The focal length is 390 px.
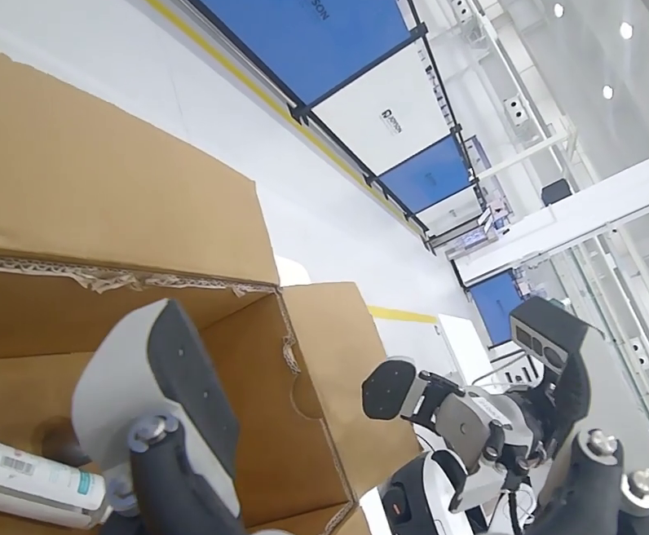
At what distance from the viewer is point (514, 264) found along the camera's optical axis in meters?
5.52

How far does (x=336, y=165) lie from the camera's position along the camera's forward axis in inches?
140.64

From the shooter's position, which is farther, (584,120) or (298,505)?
(584,120)

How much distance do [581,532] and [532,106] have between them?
7366 mm

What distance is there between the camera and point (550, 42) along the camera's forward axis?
6.08 m

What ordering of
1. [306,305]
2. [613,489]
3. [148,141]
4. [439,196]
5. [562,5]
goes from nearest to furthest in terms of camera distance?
[613,489] → [148,141] → [306,305] → [439,196] → [562,5]

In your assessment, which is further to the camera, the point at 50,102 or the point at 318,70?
the point at 318,70

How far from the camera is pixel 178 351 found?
0.10 m

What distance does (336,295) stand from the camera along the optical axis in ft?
1.49

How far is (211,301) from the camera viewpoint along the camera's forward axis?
14.77 inches

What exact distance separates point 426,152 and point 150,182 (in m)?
3.97

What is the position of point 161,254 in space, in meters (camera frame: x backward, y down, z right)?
(-0.297, -0.008, -0.116)

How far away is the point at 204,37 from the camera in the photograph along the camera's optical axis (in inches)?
94.38

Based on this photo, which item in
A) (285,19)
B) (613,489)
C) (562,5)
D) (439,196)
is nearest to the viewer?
(613,489)

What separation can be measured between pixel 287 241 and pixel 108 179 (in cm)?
195.2

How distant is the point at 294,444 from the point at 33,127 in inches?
12.43

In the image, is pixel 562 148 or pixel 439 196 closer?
pixel 439 196

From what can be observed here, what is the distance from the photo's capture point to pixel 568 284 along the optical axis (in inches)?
246.07

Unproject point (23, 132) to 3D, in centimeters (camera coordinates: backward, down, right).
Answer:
(-24.2, -7.4, -16.7)

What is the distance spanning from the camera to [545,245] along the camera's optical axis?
5.25 metres

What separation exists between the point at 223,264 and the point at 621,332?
7.57 m

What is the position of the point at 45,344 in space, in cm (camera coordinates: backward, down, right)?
(-33.3, 6.2, -22.4)

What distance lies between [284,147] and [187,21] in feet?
2.74
